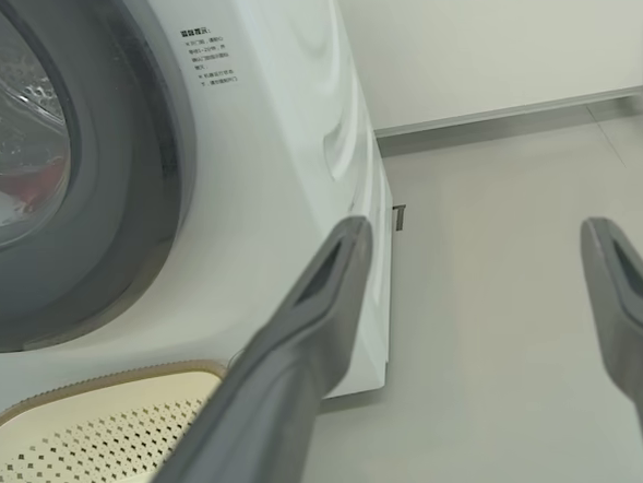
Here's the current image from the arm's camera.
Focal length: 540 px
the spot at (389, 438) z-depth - 539 millimeters.
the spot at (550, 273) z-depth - 635 millimeters.
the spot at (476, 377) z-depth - 557 millimeters.
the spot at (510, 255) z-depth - 686 millimeters.
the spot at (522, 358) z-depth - 555 millimeters.
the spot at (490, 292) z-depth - 647 millimeters.
